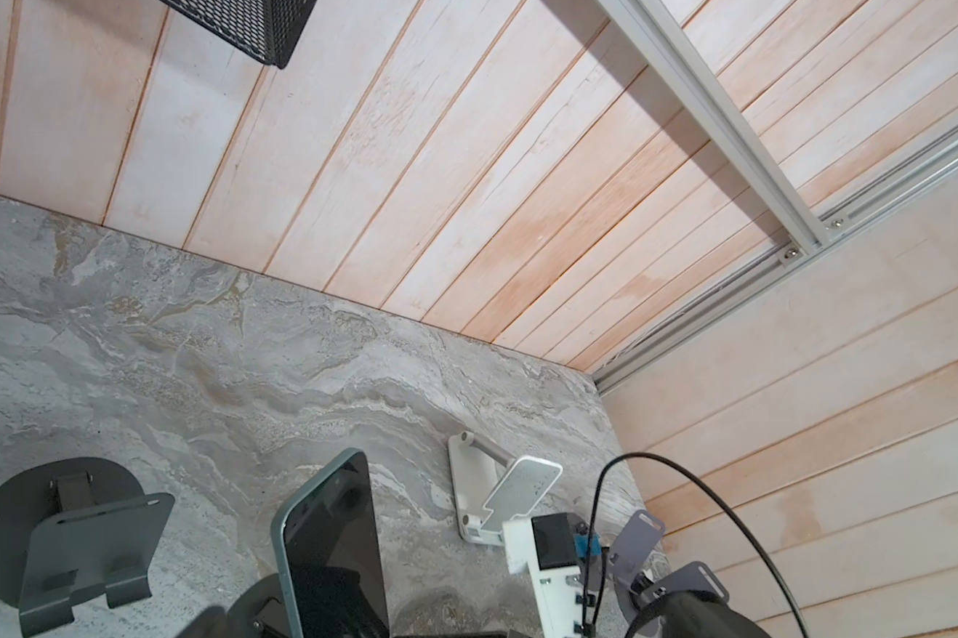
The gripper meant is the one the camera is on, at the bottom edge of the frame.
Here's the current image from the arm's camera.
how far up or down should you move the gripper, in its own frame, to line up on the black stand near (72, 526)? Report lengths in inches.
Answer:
down by 3.3 in
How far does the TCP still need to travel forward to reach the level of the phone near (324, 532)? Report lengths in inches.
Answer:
approx. 5.3 in
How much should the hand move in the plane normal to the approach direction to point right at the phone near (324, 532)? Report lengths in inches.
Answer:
left by 2.5 in, down by 4.5 in
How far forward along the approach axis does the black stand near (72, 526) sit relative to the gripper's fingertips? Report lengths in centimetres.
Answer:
approx. 11.0 cm
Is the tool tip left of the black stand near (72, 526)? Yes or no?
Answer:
no
